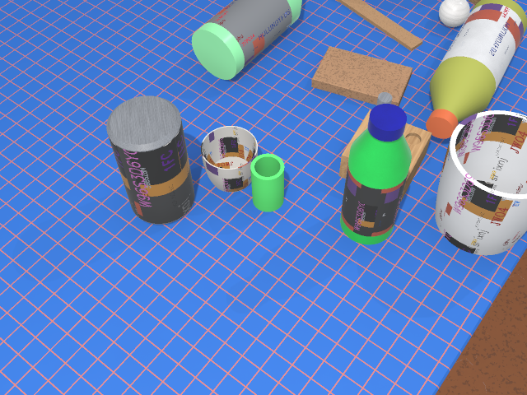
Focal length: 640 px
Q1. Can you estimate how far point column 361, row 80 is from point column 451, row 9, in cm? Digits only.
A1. 16

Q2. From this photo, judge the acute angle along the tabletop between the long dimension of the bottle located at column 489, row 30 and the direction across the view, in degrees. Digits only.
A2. 60

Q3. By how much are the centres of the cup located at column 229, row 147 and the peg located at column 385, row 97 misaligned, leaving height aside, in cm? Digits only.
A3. 15

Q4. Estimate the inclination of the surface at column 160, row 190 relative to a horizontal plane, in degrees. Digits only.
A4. 90

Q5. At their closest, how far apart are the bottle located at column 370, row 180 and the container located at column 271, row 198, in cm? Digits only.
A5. 6

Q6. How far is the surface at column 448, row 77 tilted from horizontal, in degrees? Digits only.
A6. 40

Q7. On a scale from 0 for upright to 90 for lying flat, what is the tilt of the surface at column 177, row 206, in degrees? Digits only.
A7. 0

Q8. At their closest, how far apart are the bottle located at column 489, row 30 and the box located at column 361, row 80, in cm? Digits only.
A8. 3

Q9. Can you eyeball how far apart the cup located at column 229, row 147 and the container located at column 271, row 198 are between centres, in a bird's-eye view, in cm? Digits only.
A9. 5

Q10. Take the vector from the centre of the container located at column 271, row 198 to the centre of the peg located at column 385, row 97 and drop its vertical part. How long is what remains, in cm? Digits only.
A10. 13

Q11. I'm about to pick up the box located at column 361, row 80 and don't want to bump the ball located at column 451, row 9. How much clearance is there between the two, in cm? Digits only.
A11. 9

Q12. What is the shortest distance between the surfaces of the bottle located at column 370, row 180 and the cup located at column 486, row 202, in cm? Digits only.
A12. 3

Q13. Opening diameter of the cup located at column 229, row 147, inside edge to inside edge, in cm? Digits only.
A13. 5

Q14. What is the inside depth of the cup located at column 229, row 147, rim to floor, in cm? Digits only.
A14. 4

